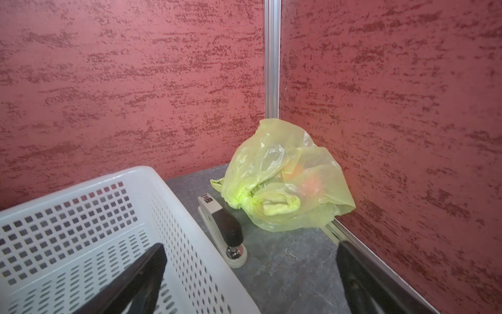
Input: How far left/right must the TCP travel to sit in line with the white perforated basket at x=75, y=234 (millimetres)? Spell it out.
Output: two hundred eighty-one millimetres left
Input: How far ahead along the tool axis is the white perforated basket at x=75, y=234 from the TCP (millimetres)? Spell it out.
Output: one hundred thirty-six millimetres
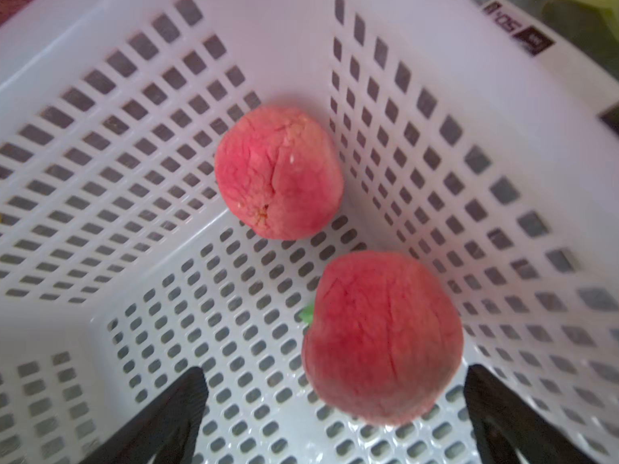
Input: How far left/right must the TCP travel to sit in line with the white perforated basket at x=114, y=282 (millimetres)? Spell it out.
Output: one hundred forty-two millimetres left
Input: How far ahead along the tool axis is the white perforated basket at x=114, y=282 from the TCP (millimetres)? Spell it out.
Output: eighty millimetres
